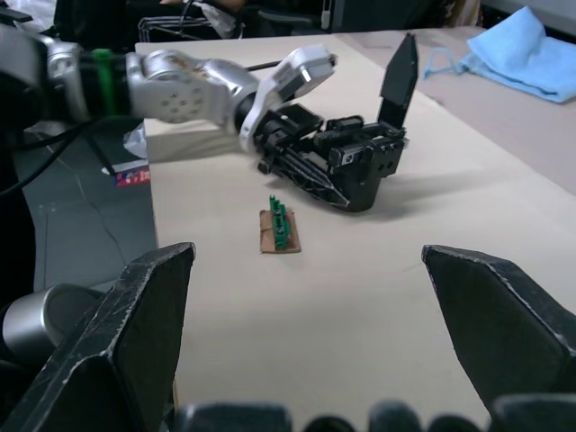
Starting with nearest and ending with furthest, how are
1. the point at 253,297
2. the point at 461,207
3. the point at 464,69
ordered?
the point at 253,297
the point at 461,207
the point at 464,69

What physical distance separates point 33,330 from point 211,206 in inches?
7.64

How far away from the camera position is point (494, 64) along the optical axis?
1.932 feet

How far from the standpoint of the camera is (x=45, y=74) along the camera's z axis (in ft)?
0.916

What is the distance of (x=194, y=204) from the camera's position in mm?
301

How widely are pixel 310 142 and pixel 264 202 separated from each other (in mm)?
64

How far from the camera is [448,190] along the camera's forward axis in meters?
0.334

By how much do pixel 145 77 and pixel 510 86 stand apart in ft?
1.792

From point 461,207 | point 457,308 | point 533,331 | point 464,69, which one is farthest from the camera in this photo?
point 464,69

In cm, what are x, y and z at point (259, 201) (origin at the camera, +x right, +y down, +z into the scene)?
(-2.7, -1.3, 30.8)

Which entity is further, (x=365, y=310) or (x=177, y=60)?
(x=177, y=60)

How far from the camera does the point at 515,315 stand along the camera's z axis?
0.220ft

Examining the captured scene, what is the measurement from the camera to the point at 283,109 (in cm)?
31.5

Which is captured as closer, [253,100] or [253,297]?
[253,297]

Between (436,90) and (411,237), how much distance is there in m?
0.348

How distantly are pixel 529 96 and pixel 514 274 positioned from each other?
59.3 cm

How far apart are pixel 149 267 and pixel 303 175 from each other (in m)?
0.224

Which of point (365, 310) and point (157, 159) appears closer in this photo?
point (365, 310)

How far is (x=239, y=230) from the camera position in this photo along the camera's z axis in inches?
10.98

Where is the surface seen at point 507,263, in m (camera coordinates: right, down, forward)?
(0.046, 0.010, 0.075)

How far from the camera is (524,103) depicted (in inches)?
20.24

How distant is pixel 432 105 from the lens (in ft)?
1.594

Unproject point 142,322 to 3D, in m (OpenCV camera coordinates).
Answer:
(-0.028, 0.020, 0.066)
